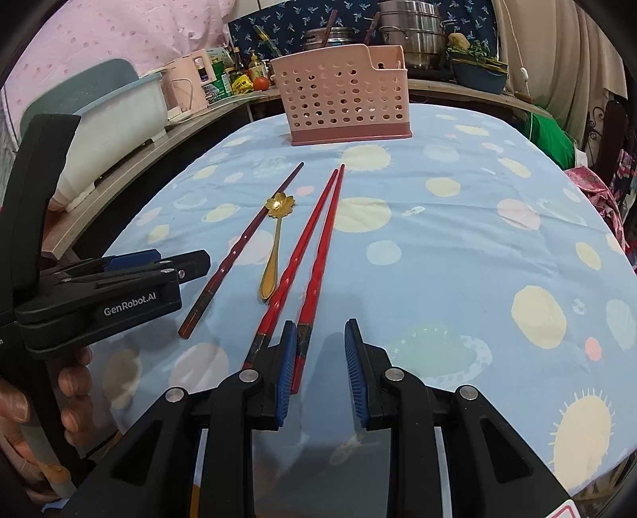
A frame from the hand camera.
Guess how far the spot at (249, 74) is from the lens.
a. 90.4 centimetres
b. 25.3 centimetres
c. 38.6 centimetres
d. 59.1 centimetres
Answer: a. 90.4 centimetres
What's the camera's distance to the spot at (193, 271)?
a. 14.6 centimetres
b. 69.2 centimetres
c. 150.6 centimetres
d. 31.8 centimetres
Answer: a. 14.6 centimetres
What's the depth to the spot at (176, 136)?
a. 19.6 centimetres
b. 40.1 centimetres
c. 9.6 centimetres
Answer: b. 40.1 centimetres
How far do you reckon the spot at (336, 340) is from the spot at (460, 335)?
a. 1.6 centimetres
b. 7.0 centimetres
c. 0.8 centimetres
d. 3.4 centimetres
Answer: b. 7.0 centimetres
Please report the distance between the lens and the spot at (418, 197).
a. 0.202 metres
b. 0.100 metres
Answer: a. 0.202 metres
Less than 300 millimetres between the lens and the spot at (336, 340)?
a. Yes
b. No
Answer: a. Yes
